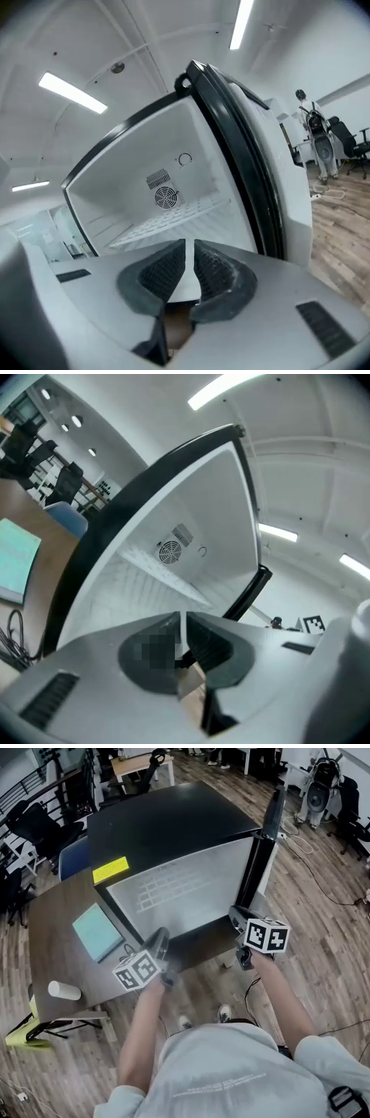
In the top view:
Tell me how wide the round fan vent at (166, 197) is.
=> 8.1 centimeters
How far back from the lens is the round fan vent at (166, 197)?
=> 38.0 centimeters
